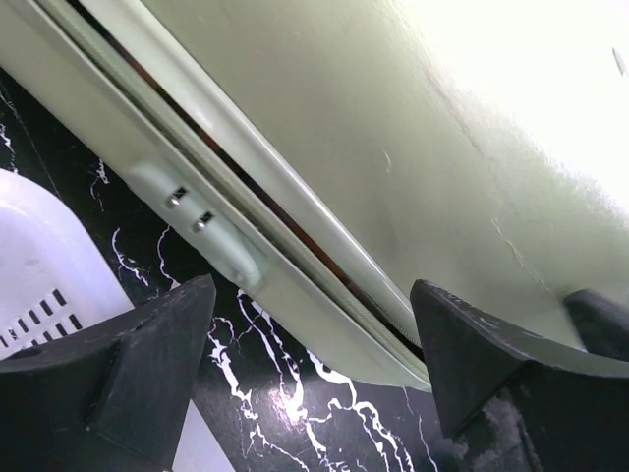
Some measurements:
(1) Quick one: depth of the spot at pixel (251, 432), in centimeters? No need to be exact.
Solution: 25
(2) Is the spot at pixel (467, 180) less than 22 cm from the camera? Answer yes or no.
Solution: Yes.
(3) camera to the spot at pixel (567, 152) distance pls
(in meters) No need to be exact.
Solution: 0.12
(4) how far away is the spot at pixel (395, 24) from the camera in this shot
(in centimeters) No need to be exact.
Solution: 10
